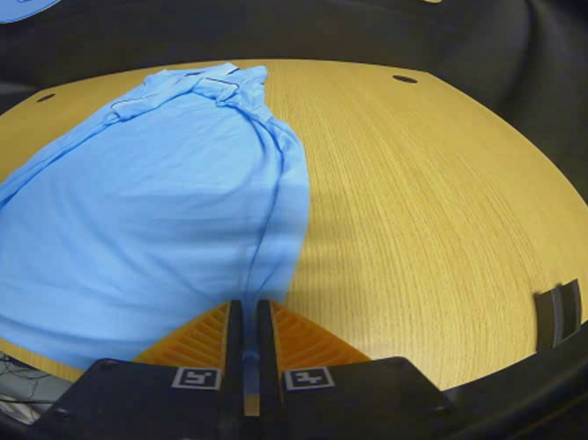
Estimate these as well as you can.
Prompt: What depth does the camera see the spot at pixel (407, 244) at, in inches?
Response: 7.4

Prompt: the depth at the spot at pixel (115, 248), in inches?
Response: 6.3

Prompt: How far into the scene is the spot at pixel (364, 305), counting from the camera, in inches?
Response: 6.0

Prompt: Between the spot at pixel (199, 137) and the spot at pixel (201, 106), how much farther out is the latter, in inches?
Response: 2.3

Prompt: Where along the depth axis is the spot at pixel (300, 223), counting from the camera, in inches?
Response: 7.6

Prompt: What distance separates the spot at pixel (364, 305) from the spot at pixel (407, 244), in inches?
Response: 2.6

